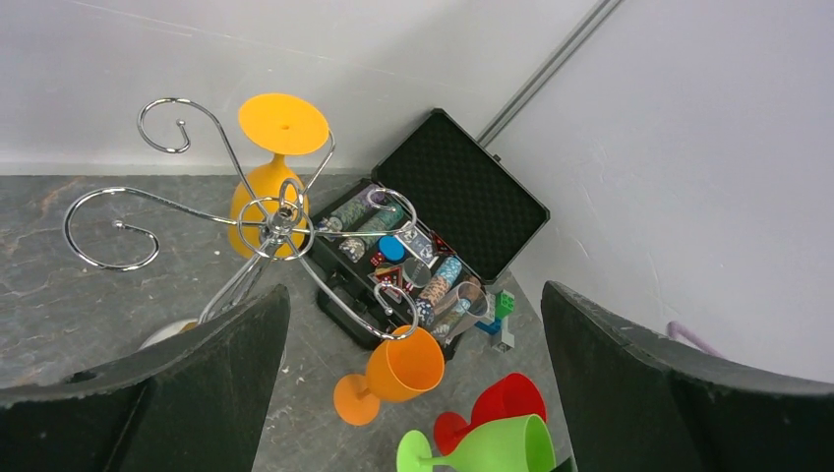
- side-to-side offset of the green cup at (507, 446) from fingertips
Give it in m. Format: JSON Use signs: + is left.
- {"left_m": -0.089}
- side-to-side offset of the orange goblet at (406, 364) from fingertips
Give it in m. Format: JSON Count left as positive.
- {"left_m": 0.020}
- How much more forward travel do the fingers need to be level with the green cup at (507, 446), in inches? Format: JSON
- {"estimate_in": 1.1}
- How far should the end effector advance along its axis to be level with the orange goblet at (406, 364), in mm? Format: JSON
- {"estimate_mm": 151}
